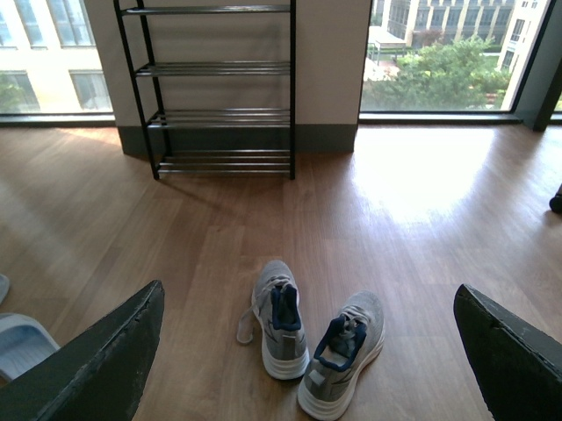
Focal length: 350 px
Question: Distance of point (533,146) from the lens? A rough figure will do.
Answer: Close to 148 centimetres.

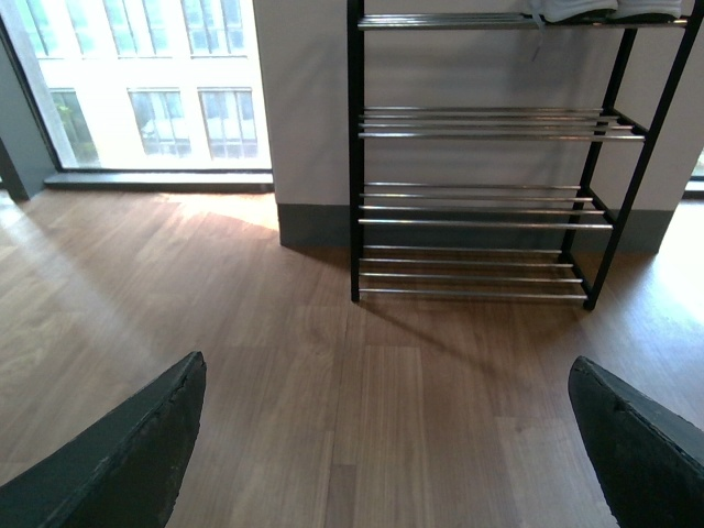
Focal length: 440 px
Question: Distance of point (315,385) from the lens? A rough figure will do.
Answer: Close to 75 centimetres.

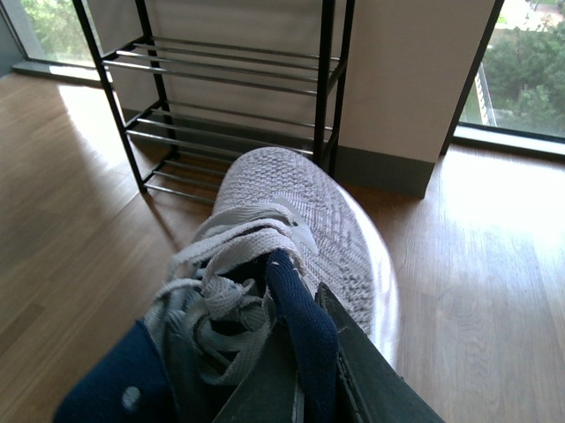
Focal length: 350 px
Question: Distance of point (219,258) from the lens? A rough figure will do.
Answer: Close to 11 centimetres.

